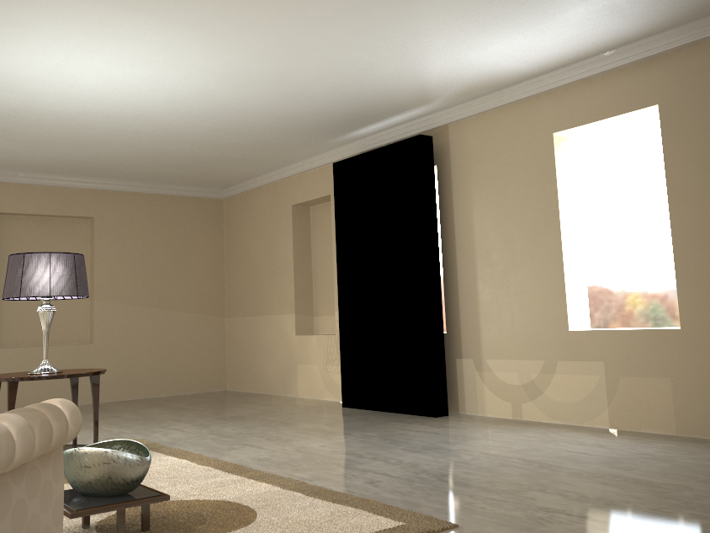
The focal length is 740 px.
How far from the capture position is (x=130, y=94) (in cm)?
516

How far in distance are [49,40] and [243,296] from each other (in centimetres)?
465

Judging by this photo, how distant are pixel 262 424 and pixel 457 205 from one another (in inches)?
87.2

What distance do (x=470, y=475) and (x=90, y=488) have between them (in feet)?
5.65

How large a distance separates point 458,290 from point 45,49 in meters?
3.34

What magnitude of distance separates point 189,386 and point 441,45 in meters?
5.38

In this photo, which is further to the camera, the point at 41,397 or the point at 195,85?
the point at 41,397

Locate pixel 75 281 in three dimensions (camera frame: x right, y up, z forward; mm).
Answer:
(-1612, -85, 4309)

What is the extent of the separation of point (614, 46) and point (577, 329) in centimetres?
185

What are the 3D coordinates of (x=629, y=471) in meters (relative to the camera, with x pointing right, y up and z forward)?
(1.25, -0.93, 3.45)

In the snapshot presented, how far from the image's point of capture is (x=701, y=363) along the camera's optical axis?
4.24 m

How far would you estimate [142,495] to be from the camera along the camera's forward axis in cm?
263

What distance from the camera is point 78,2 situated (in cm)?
365

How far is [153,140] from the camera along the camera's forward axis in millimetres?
6451

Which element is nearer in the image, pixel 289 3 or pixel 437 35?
pixel 289 3

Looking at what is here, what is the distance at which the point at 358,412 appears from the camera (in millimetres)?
6112

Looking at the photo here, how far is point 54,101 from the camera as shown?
5247 millimetres

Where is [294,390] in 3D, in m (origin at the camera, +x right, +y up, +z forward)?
(-0.61, -1.24, 7.61)

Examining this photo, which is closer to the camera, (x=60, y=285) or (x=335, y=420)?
(x=60, y=285)

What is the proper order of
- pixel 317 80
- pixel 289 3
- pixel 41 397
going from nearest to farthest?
pixel 289 3 → pixel 317 80 → pixel 41 397

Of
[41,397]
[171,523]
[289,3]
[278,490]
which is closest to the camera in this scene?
[171,523]

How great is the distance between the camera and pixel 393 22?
4.06 m

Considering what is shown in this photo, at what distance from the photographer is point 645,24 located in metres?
4.25
